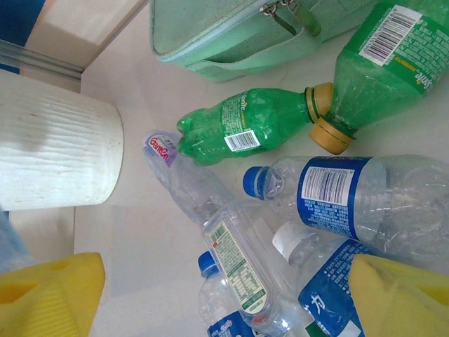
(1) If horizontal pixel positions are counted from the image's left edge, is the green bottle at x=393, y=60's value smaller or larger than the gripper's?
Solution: Larger
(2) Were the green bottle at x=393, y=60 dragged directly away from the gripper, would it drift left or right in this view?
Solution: Right
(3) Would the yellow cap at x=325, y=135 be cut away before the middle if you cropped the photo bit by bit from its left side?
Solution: No
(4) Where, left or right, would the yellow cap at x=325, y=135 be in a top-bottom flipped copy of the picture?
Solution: Right
